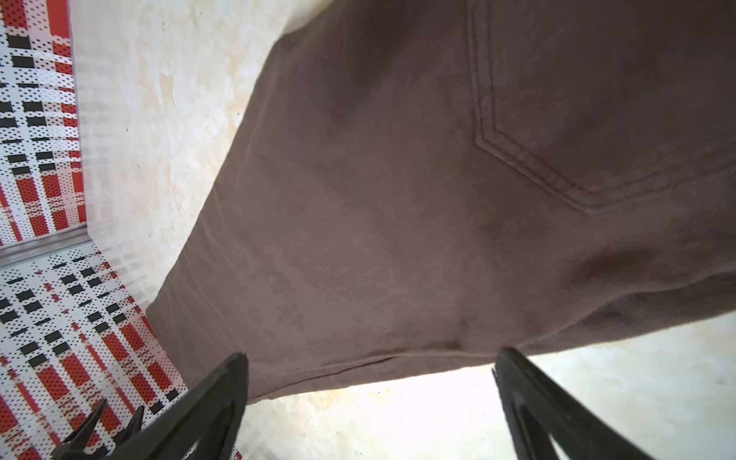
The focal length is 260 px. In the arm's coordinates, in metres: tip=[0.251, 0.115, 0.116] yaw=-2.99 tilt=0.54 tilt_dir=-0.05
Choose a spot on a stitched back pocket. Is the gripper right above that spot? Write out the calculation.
Stitched back pocket: pixel (604, 83)
Where the gripper would land: (445, 260)
Gap right in the picture ≈ 0.059 m
Gap up in the picture ≈ 0.096 m
Picture right, in the arm's axes = (cos(yaw), sin(yaw)) = (cos(-2.99), sin(-2.99)) = (-0.989, -0.151)
Picture up, in the arm's axes = (-sin(yaw), cos(yaw)) = (0.151, -0.989)
Move = gap right × picture right + gap up × picture up = 0.059 × (-0.989, -0.151) + 0.096 × (0.151, -0.989) = (-0.044, -0.104) m
Goal = tip + move = (0.251, 0.115) + (-0.044, -0.104) = (0.207, 0.011) m
Distance to move = √((-0.044)² + (-0.104)²) = 0.113 m
Lined up (within 0.02 m)? 0.113 ≥ 0.02, so no
